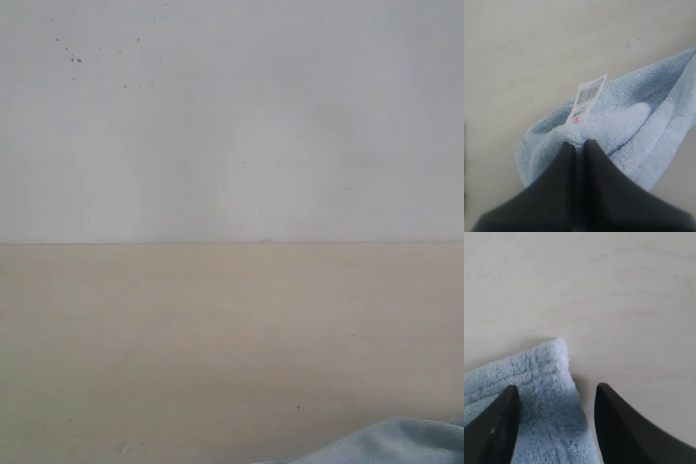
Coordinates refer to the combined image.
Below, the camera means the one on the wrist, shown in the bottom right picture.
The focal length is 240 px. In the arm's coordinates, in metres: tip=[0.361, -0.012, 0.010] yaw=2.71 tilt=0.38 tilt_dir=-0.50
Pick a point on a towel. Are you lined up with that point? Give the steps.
Towel: at (544, 377)
Going straight down, the gripper lands at: (558, 400)
Error right in the image ~ -0.009 m
Error up in the image ~ 0.009 m
Image right, in the arm's axes = (cos(yaw), sin(yaw)) = (cos(2.71), sin(2.71)) = (-0.908, 0.418)
Image up, in the arm's axes = (-sin(yaw), cos(yaw)) = (-0.418, -0.908)
Move = error right * image right + error up * image up = -0.009 * (-0.908, 0.418) + 0.009 * (-0.418, -0.908) = (0.004, -0.012) m
Goal = tip + move = (0.361, -0.012) + (0.004, -0.012) = (0.365, -0.024) m
Length of the move = sqrt(0.004**2 + (-0.012)**2) = 0.013 m
Lined up (within 0.02 m)? 0.013 < 0.02, so yes
